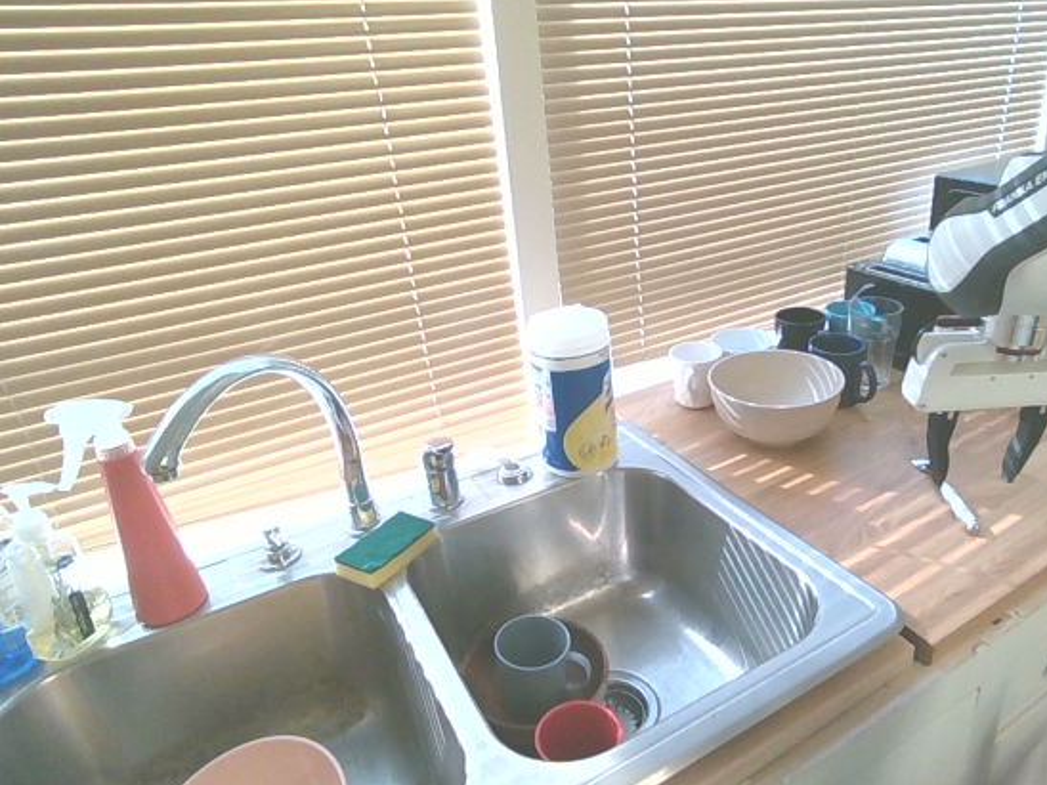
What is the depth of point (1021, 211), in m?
0.553
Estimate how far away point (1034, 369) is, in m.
0.770
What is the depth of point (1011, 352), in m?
0.745
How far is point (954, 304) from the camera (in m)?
0.634
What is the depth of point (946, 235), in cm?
63.2
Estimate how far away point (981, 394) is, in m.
0.768
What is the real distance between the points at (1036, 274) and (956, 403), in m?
0.201
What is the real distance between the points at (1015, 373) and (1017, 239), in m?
0.258
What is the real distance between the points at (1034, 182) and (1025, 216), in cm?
2.5
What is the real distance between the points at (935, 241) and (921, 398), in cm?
18.1
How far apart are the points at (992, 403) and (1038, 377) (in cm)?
5.3
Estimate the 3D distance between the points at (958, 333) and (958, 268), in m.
0.157
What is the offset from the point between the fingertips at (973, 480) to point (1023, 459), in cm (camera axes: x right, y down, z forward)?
4.7, -2.5, -1.4
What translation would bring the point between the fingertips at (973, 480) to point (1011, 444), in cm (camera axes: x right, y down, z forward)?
3.9, -4.0, -0.5
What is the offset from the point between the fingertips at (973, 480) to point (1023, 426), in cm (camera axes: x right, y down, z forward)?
4.1, -6.1, -2.4
